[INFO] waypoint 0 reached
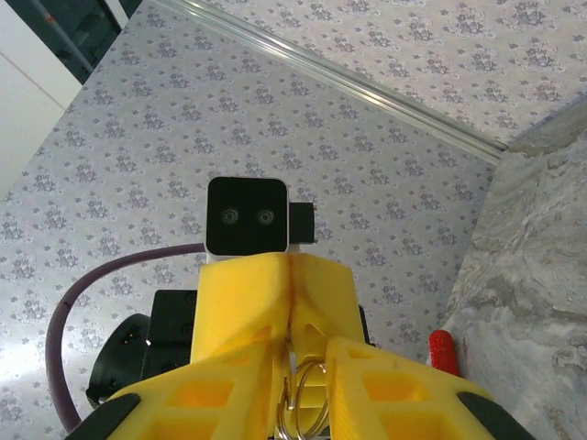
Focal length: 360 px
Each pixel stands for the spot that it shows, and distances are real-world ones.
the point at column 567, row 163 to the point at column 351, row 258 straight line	0.415 meters
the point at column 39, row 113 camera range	2.261 meters
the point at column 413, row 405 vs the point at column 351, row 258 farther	The point at column 351, row 258
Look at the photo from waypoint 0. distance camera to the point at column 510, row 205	0.660 meters
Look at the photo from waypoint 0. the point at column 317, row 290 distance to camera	0.093 meters
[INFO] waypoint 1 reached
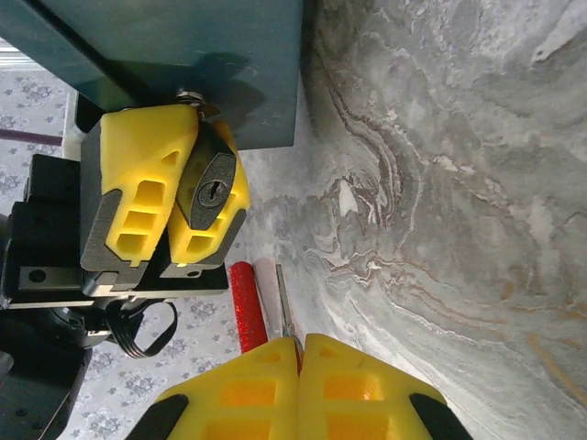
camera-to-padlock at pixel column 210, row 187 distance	0.126 meters
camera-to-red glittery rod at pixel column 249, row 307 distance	0.523 meters
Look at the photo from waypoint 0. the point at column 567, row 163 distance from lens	0.558 meters
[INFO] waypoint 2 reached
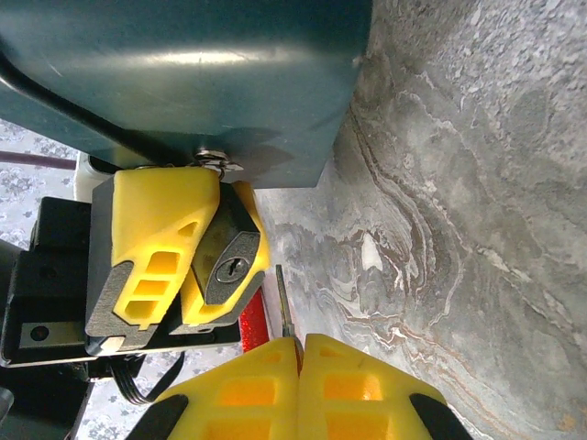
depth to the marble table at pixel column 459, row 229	0.105 meters
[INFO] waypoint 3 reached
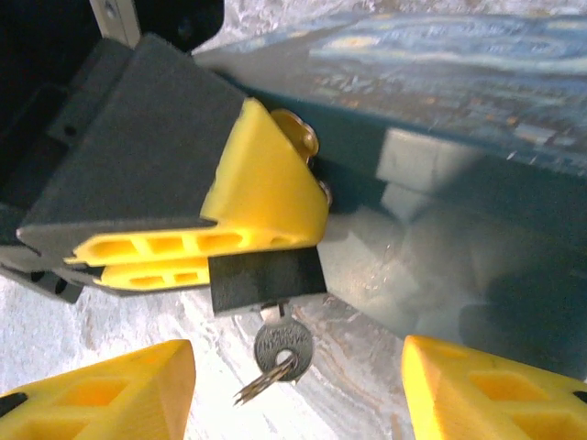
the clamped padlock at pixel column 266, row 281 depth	0.093 meters
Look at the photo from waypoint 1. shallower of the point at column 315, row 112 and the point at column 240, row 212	The point at column 240, row 212
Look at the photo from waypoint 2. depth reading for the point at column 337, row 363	0.075 meters
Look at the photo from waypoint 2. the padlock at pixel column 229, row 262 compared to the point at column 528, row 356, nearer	The point at column 528, row 356
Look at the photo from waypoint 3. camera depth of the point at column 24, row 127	0.084 meters
